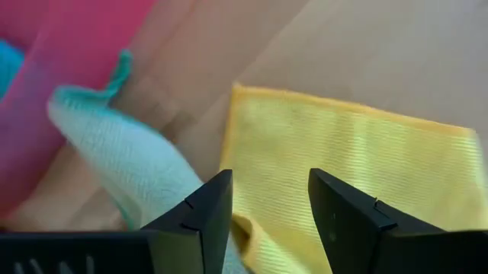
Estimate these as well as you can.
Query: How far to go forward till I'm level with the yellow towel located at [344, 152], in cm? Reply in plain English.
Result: Counting only the direction the gripper points, the yellow towel located at [344, 152] is ahead of the jaw tips by 5.2 cm.
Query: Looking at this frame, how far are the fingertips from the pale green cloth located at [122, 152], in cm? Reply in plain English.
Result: Measured at the fingertips, my distance to the pale green cloth located at [122, 152] is 8.4 cm.
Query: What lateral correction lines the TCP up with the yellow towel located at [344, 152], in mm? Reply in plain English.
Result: The off-center distance of the yellow towel located at [344, 152] from the gripper centerline is 53 mm right.
